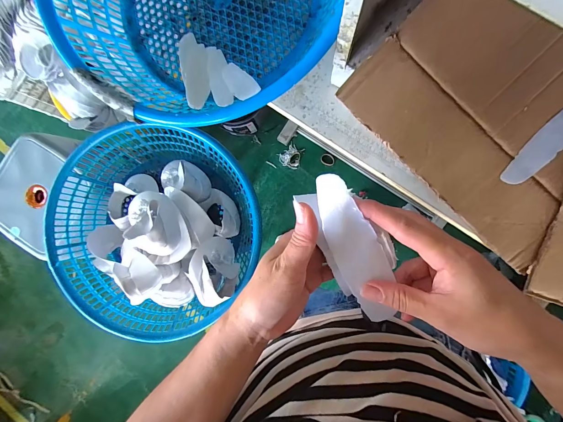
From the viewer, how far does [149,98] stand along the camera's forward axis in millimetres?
463

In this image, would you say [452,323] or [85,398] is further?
[85,398]

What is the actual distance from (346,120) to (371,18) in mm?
156

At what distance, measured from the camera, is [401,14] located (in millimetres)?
410

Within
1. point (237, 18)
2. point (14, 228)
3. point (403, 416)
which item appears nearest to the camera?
point (403, 416)

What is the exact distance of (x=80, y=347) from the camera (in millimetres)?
1395

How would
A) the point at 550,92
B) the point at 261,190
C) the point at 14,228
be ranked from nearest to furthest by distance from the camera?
1. the point at 550,92
2. the point at 14,228
3. the point at 261,190

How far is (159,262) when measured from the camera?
624mm

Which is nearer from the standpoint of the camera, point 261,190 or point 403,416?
point 403,416

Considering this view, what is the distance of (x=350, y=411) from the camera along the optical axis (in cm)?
22.1

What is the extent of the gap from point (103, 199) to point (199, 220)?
0.312m

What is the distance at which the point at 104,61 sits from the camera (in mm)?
470

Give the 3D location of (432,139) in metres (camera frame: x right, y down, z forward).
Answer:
(0.229, -0.107, 0.410)

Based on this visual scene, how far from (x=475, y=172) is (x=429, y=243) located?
0.292 meters

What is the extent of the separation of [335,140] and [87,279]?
707mm

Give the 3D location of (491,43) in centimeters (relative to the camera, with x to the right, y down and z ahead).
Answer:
(31.1, -25.0, 40.3)

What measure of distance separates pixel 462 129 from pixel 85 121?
1112mm

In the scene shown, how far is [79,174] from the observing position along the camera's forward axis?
2.263 ft

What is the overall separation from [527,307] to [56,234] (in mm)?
889

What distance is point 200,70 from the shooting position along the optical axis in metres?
0.496

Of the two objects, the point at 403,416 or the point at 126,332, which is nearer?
the point at 403,416

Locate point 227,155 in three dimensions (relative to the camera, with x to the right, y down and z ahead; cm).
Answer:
(-12.9, -13.2, 65.2)

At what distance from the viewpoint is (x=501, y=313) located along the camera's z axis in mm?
176
